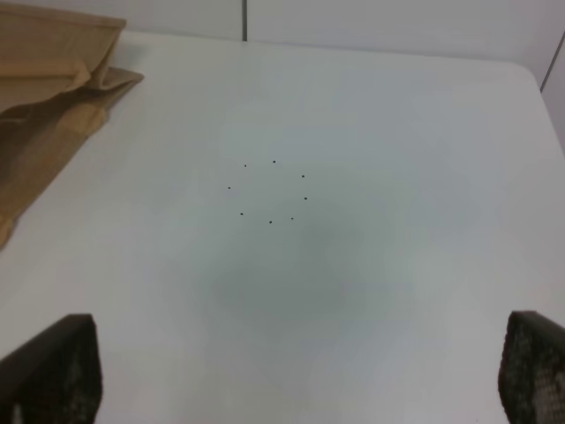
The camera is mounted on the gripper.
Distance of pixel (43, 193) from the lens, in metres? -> Around 0.512 m.
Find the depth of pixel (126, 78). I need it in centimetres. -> Around 63.0 cm.
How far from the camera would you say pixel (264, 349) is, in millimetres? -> Around 415 mm.
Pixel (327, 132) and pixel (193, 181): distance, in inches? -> Around 6.2 in.
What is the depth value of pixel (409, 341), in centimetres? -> Around 42.4 cm.
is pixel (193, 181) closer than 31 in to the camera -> Yes.
